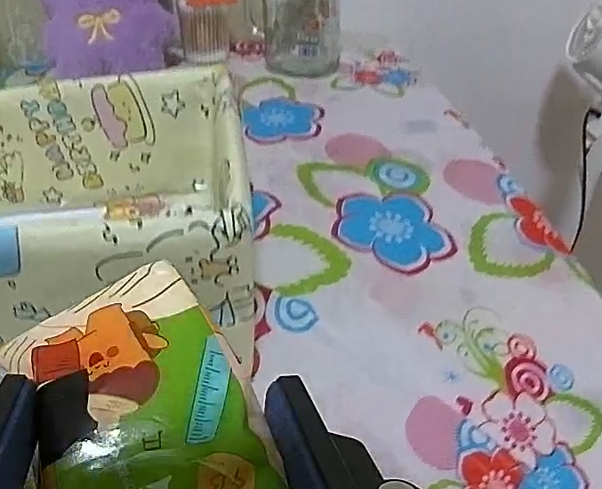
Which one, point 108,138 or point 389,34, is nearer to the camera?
point 108,138

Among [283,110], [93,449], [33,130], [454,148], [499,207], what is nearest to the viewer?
[93,449]

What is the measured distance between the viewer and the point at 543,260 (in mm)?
335

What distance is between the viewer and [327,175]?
399 mm

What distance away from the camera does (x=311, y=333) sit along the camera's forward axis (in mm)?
277

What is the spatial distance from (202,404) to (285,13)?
0.49 metres

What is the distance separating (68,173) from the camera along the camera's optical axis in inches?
12.33

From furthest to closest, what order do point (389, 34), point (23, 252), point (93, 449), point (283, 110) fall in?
point (389, 34)
point (283, 110)
point (23, 252)
point (93, 449)

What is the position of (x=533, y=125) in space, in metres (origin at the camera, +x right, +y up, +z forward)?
(0.384, 0.184, 0.813)

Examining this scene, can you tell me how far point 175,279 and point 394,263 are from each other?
213 millimetres

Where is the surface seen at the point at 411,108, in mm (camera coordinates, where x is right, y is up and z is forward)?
(108, 125, 501)

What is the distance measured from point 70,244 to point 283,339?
12.9cm

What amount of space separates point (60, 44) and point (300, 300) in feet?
1.26

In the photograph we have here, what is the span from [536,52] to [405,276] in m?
0.60

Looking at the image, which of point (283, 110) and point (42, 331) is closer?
point (42, 331)

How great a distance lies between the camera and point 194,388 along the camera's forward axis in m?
0.11

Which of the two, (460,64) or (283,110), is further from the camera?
(460,64)

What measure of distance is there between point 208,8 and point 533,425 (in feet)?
1.64

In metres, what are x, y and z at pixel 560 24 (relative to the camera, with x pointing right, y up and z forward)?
(0.412, 0.318, 0.716)

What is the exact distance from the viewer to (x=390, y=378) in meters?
0.26

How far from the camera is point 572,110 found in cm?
80.8

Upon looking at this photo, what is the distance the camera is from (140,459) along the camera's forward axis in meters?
0.10

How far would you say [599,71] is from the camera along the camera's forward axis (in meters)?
0.60
